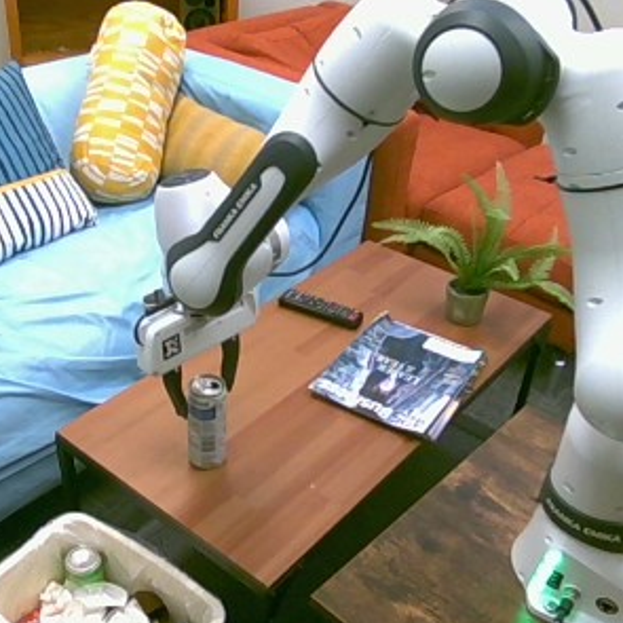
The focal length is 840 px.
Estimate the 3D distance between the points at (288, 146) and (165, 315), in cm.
33.8
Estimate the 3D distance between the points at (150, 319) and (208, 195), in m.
0.18
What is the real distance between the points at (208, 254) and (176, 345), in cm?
21.9
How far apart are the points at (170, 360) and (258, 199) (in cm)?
31.8
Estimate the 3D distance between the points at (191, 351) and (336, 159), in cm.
38.6
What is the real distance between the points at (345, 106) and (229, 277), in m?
0.23
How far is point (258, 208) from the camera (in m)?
0.89
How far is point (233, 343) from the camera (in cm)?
121.4
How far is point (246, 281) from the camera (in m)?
0.97
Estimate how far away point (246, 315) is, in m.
1.20
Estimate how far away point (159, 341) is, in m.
1.10
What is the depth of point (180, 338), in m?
1.13
